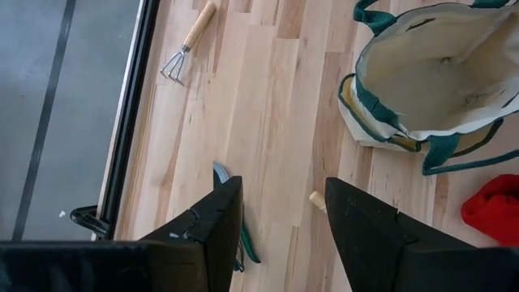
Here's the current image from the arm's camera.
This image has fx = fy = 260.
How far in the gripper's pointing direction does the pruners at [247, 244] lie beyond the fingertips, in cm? 23.1
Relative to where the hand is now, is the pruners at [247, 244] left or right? left
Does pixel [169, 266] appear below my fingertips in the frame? yes
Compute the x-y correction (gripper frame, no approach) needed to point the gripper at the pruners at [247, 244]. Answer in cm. 3.2 left / 22.1 down
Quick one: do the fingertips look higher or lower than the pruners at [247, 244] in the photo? higher
